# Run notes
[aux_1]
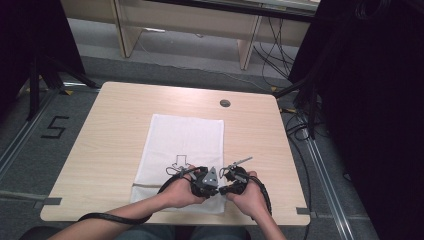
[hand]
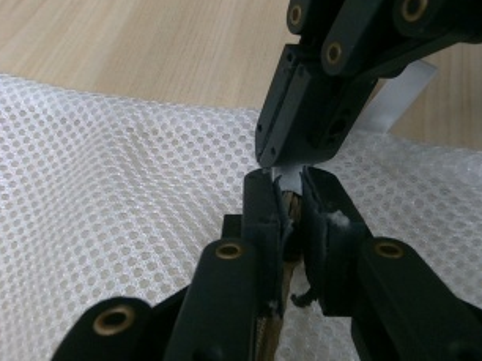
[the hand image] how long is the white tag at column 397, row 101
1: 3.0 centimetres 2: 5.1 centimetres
1
